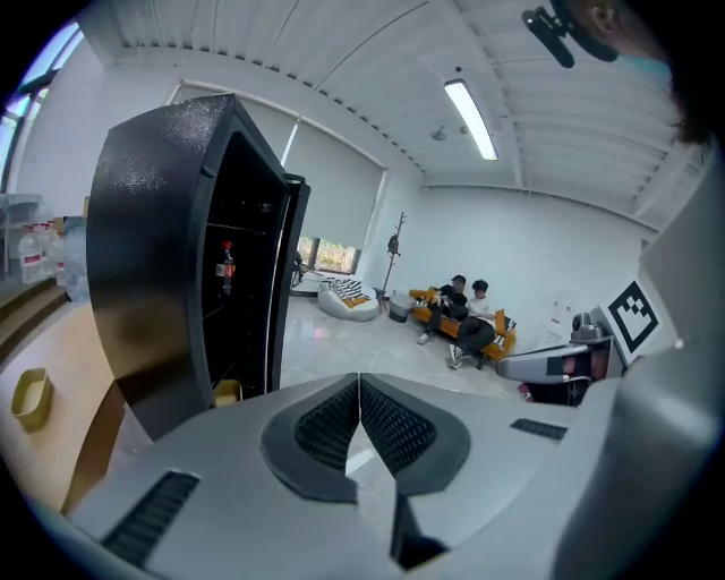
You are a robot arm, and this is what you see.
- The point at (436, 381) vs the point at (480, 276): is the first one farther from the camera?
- No.
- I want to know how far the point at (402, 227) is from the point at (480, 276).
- 1.81 metres.
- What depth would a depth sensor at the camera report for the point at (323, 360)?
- 1.29 metres.
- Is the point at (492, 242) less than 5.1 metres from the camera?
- Yes.
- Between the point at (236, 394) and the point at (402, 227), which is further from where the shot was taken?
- The point at (402, 227).
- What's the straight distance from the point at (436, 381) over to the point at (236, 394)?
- 1.52 metres.
